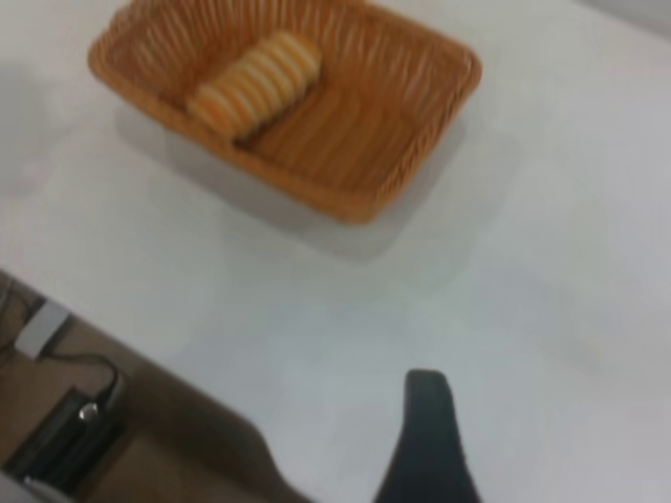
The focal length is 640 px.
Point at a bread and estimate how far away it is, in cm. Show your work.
Pixel: (256, 81)
Edges: (237, 59), (278, 114)
Apparent span = sqrt((278 - 237)^2 + (114 - 59)^2) = 69 px
Physical span: about 6.1 cm
Depth = focal length * physical span / apparent span = 640 * 6.1 / 69 = 56.6 cm
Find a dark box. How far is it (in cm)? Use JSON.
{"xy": [62, 432], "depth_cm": 122.4}
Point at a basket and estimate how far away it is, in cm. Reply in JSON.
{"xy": [351, 202], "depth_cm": 47.0}
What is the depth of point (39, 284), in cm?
53.9
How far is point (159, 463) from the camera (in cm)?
130.2
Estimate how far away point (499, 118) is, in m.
0.622
